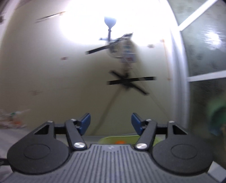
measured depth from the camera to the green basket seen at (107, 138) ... 12 inches.
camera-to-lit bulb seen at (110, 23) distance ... 14 inches.
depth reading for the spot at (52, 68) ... 20 inches.
